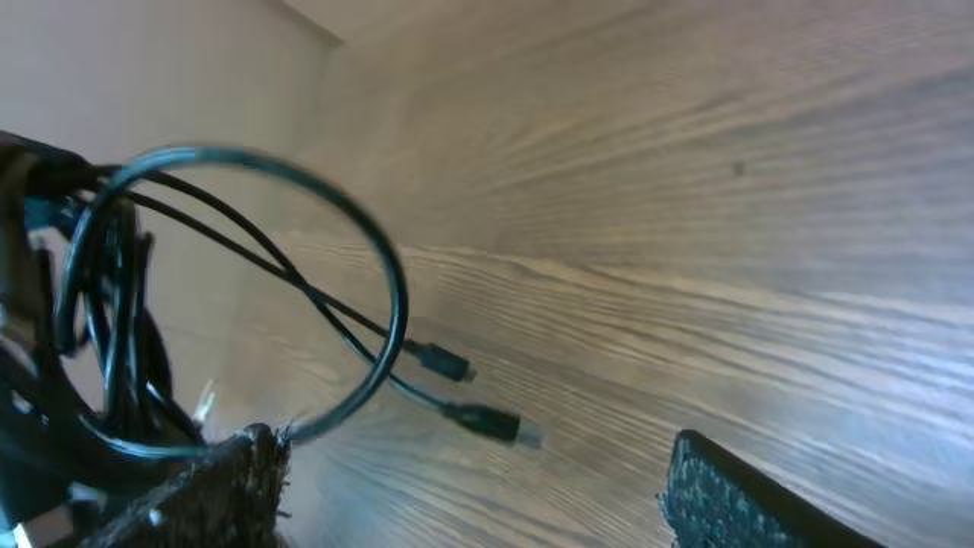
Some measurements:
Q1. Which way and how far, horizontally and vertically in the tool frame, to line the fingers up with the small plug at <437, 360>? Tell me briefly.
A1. Move 4.3 cm left and 18.5 cm down.

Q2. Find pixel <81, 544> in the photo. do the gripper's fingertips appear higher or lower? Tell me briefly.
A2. The gripper's fingertips are higher in the photo.

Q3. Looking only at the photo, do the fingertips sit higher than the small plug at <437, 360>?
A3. No.

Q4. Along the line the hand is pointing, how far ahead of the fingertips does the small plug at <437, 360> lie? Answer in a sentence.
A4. Ignoring sideways offset, the small plug at <437, 360> is ahead of the fingertips along the gripper's pointing direction by 29.9 cm.

